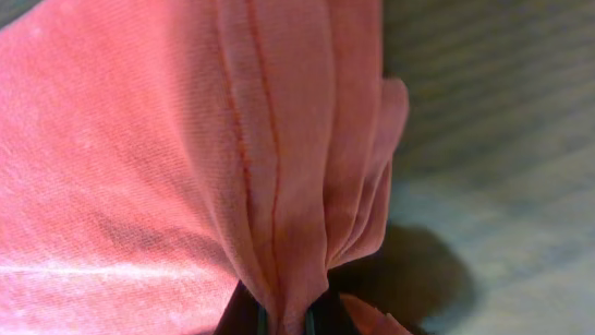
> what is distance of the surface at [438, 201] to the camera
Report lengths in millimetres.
About 91mm.
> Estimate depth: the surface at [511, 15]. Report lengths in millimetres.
Depth: 76mm.
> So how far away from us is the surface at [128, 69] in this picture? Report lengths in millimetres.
Depth: 71mm.
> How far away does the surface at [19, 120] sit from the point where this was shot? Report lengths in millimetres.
The depth is 75mm.
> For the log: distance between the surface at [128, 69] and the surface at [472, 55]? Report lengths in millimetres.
About 74mm.
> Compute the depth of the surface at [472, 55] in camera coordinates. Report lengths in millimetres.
Roughly 79mm from the viewpoint.
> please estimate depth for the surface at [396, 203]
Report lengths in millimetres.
Looks like 91mm.
